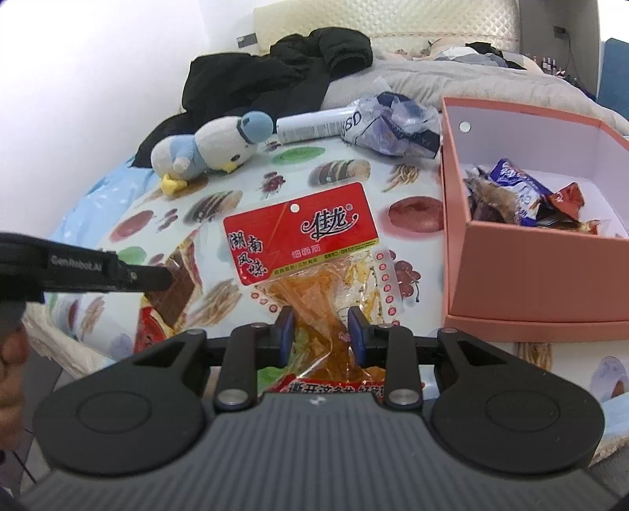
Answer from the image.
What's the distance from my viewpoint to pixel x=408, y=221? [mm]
353
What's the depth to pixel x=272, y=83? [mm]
678
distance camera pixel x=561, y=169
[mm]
357
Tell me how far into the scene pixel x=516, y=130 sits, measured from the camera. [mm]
359
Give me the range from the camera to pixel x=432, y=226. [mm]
336
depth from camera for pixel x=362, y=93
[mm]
649
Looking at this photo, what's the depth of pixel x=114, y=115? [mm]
1186
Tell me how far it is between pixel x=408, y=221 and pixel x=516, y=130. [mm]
253
